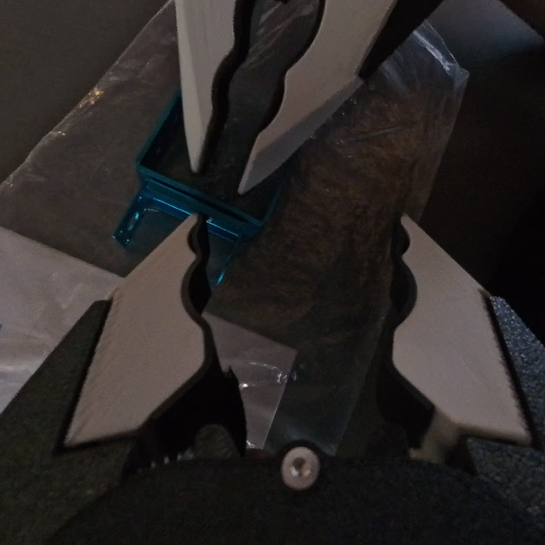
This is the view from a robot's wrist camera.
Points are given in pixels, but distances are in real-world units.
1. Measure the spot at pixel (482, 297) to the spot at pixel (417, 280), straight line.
about 1.7cm
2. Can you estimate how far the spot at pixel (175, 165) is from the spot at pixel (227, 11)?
about 7.4cm
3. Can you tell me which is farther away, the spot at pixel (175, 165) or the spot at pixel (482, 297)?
the spot at pixel (175, 165)
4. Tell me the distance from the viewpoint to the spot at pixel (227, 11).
about 10.4cm
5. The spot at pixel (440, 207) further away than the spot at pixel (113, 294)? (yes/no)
yes
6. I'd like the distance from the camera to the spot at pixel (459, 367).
about 6.9cm
